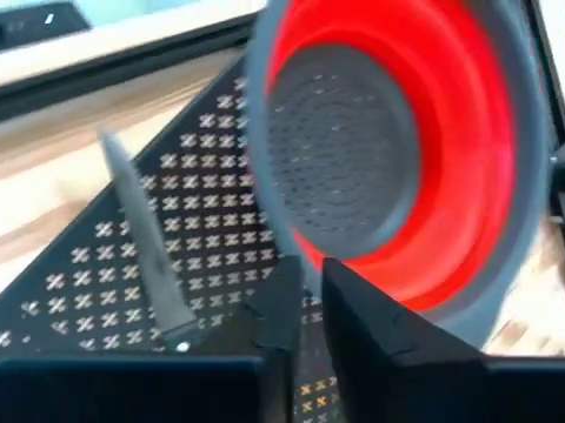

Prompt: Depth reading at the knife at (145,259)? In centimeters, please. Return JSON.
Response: {"answer_cm": 19.8}

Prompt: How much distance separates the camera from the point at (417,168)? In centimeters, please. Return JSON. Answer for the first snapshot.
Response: {"answer_cm": 27.2}

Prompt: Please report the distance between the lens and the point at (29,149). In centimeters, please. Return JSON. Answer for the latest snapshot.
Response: {"answer_cm": 28.4}

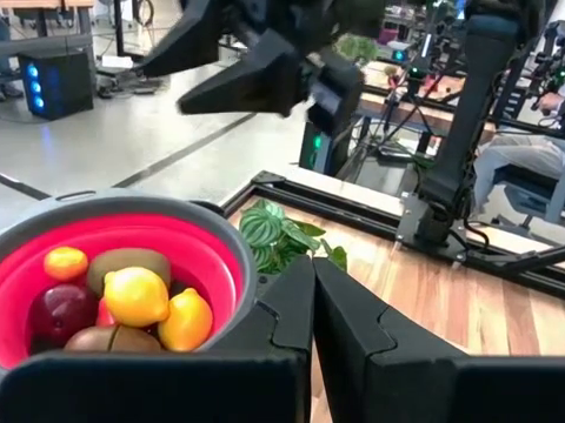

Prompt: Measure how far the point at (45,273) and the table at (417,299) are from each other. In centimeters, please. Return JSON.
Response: {"answer_cm": 51.6}

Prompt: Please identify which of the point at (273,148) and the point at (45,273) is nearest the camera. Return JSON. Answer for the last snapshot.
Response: {"answer": "point at (45,273)"}

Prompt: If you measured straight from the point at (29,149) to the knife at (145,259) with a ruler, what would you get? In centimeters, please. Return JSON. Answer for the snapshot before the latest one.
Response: {"answer_cm": 16.5}

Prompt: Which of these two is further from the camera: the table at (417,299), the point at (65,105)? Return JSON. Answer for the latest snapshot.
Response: {"answer": "point at (65,105)"}

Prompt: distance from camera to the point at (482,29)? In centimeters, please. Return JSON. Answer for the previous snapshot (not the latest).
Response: {"answer_cm": 22.2}

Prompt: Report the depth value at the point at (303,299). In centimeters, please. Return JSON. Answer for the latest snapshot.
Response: {"answer_cm": 7.8}

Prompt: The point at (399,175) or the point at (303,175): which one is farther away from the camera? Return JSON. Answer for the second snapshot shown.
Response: {"answer": "point at (399,175)"}

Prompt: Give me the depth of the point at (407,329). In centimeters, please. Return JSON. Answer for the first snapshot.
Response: {"answer_cm": 6.6}

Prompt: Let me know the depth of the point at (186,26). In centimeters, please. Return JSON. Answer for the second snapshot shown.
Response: {"answer_cm": 25.5}

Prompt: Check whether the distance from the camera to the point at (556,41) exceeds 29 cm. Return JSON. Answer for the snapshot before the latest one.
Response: {"answer": true}

